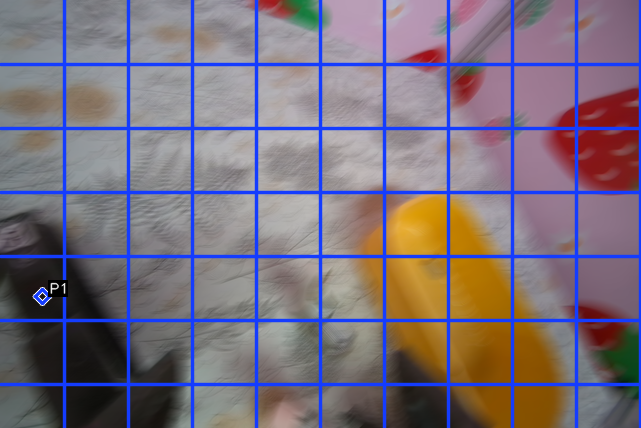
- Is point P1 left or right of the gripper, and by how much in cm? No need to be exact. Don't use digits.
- fourteen centimetres left
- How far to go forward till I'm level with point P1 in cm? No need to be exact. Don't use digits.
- five centimetres
